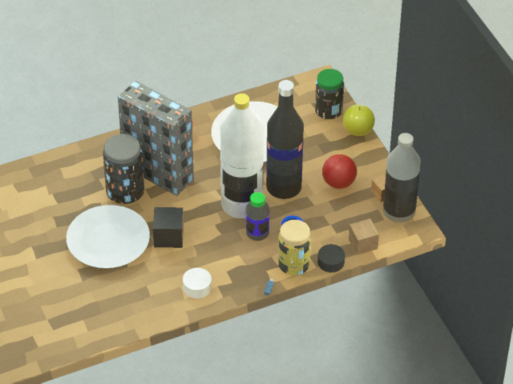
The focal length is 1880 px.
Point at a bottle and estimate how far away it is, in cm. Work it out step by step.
Position in the image: (401, 181)
Opposite edges: (386, 176), (418, 179)
Span in the image = √((418 − 386)² + (179 − 176)²) = 32 px
True span ≈ 6.7 cm
Depth = focal length × true span ÷ span in the image = 1880 × 6.7 ÷ 32 = 393.6 cm
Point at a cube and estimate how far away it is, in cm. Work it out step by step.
Position in the image: (168, 227)
Opposite edges: (168, 207), (168, 247)
Span in the image = 247 − 207 = 40 px
True span ≈ 8.3 cm
Depth = focal length × true span ÷ span in the image = 1880 × 8.3 ÷ 40 = 390.1 cm
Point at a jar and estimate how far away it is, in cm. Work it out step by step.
Position in the image: (294, 247)
Opposite edges: (278, 247), (309, 247)
Span in the image = 309 − 278 = 31 px
True span ≈ 6.3 cm
Depth = focal length × true span ÷ span in the image = 1880 × 6.3 ÷ 31 = 382.1 cm
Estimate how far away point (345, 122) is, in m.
4.08
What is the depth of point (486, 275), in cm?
425.1
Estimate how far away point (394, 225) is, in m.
3.94
